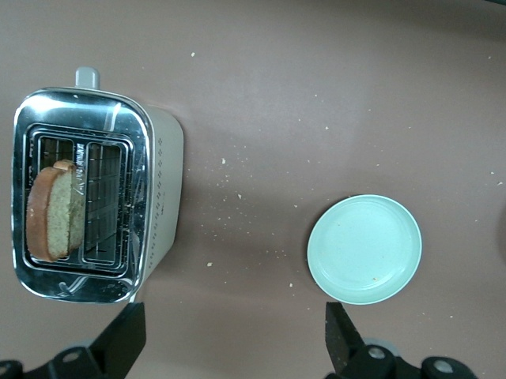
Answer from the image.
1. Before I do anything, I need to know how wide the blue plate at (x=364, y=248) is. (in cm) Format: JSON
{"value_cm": 20.0}
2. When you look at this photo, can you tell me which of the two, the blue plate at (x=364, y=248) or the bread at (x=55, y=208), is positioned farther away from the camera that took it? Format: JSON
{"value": "blue plate"}
